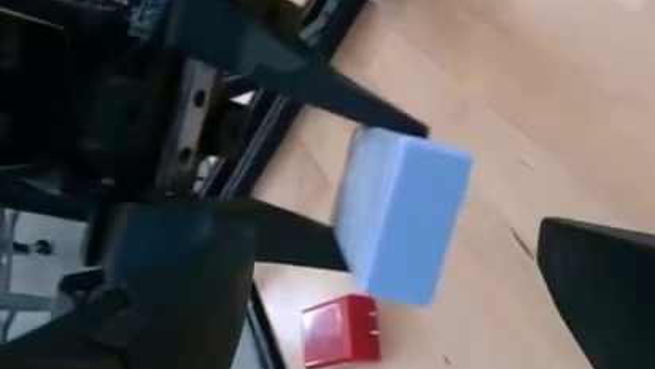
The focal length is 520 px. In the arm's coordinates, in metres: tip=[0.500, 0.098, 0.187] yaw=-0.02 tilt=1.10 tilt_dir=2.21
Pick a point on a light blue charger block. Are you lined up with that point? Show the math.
Light blue charger block: pixel (399, 198)
Where the gripper would land, going straight down: (403, 243)
Error right in the image ≈ 0.004 m
Error up in the image ≈ 0.008 m
Image right, in the arm's axes = (cos(yaw), sin(yaw)) = (cos(-0.02), sin(-0.02)) = (1.000, -0.020)
Image up, in the arm's axes = (-sin(yaw), cos(yaw)) = (0.020, 1.000)
Move = error right × image right + error up × image up = 0.004 × (1.000, -0.020) + 0.008 × (0.020, 1.000) = (0.004, 0.008) m
Target = tip + move = (0.500, 0.098) + (0.004, 0.008) = (0.504, 0.106) m
Length of the move = √(0.004² + 0.008²) = 0.009 m
Lined up (within 0.02 m)? 0.009 < 0.02, so yes
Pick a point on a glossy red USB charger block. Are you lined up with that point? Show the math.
Glossy red USB charger block: pixel (341, 322)
Where the gripper would land, going straight down: (403, 243)
Error right in the image ≈ -0.227 m
Error up in the image ≈ 0.015 m, ignoring height (the point only appears below the landing spot because of the viewpoint)
Image right, in the arm's axes = (cos(yaw), sin(yaw)) = (cos(-0.02), sin(-0.02)) = (1.000, -0.020)
Image up, in the arm's axes = (-sin(yaw), cos(yaw)) = (0.020, 1.000)
Move = error right × image right + error up × image up = -0.227 × (1.000, -0.020) + 0.015 × (0.020, 1.000) = (-0.227, 0.020) m
Target = tip + move = (0.500, 0.098) + (-0.227, 0.020) = (0.273, 0.118) m
Length of the move = √((-0.227)² + 0.020²) = 0.228 m
Lined up (within 0.02 m)? 0.228 ≥ 0.02, so no
